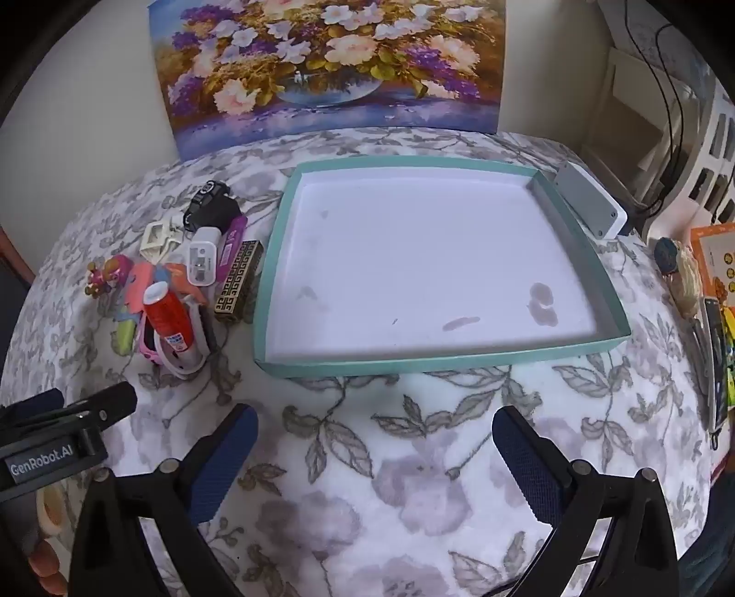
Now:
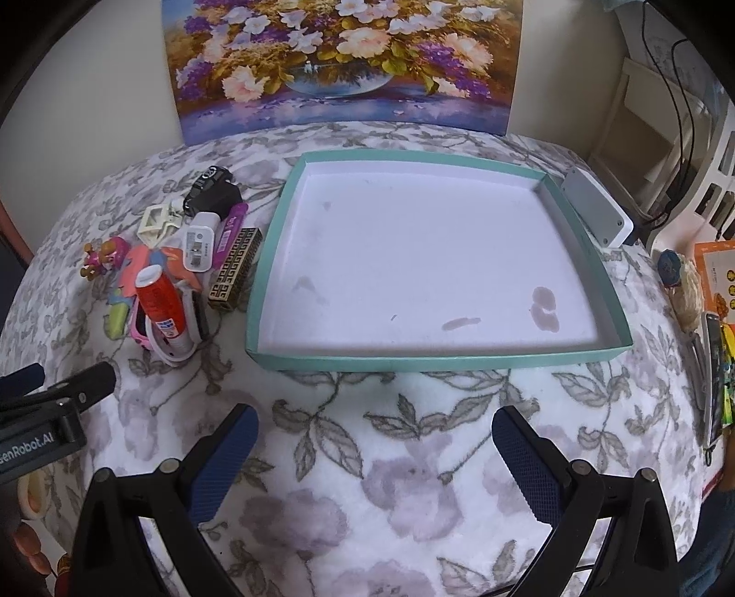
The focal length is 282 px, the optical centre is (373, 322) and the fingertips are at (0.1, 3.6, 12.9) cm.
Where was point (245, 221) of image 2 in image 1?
[245, 234]
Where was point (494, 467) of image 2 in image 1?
[500, 460]
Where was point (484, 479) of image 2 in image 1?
[491, 472]
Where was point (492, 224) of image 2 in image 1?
[488, 224]
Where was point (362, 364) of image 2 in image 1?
[366, 368]
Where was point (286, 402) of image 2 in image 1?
[296, 408]
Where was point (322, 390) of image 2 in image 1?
[329, 395]
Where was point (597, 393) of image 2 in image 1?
[598, 384]
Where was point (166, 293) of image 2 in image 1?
[173, 308]
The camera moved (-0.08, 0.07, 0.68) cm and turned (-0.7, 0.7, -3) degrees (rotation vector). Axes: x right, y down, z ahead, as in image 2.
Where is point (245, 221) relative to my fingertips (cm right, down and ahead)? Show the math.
Same point in image 1: (245, 234)
Lens distortion: too large to triangulate
Depth by eye ≈ 25.8 cm
Right of the camera ≈ -13.3 cm
Down from the camera ≈ -10.6 cm
Offset = (right, down, depth) − fingertips = (-13.3, -10.6, 25.8) − (0.1, 3.6, 12.9) = (-13.4, -14.2, 12.9) cm
Would the fingertips close on that exact spot? no
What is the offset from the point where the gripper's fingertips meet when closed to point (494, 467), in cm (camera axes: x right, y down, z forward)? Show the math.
Same point in image 1: (500, 460)
Lens distortion: too large to triangulate
Depth by eye ≈ 15.2 cm
Right of the camera ≈ 7.8 cm
Down from the camera ≈ 9.3 cm
Offset = (right, down, depth) − fingertips = (7.8, 9.3, 15.2) − (0.1, 3.6, 12.9) = (7.7, 5.7, 2.3) cm
Would the fingertips close on that exact spot? no
